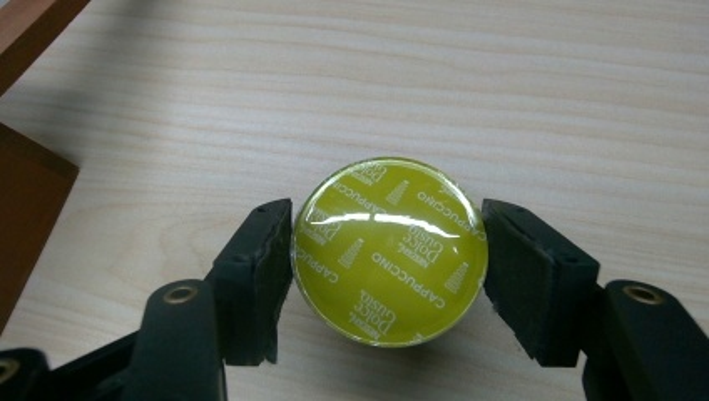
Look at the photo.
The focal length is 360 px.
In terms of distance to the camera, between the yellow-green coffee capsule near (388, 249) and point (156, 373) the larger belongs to the yellow-green coffee capsule near (388, 249).
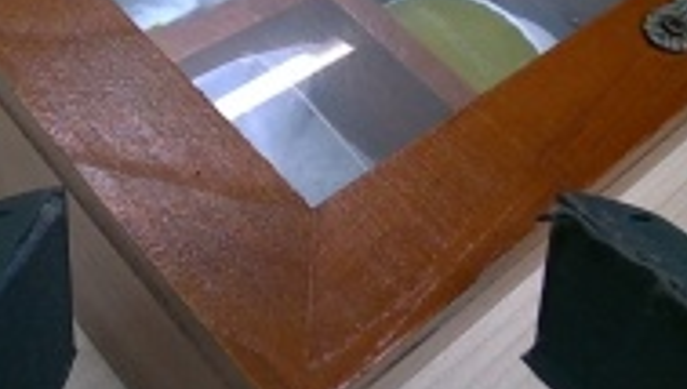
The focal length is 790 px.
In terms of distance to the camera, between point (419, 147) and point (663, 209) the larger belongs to point (663, 209).
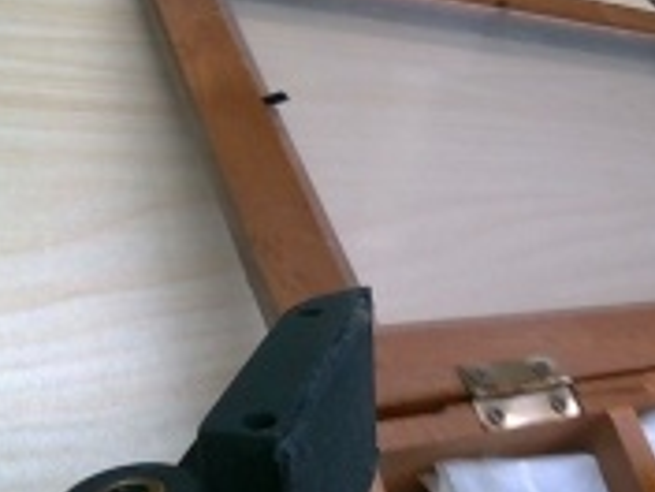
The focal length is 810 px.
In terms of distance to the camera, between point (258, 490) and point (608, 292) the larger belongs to point (608, 292).
